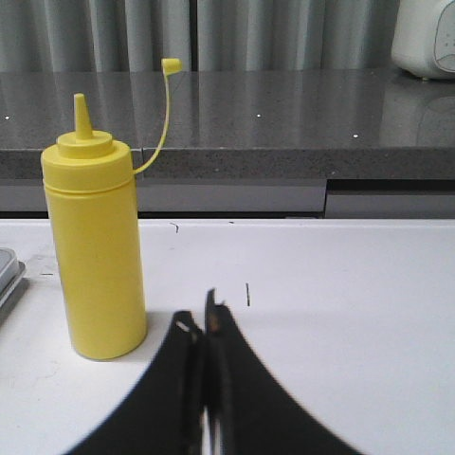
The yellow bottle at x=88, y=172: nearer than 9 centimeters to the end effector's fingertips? No.
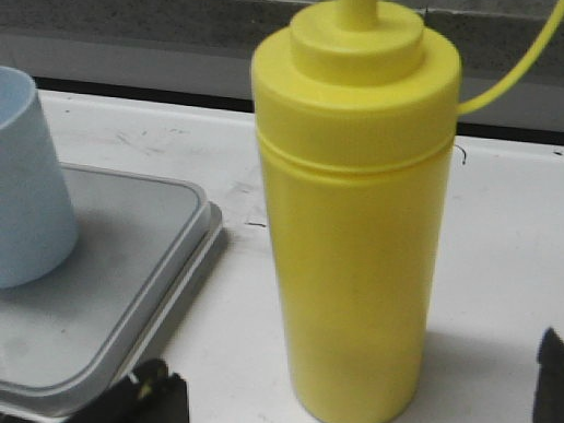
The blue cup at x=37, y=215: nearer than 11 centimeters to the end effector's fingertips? No.
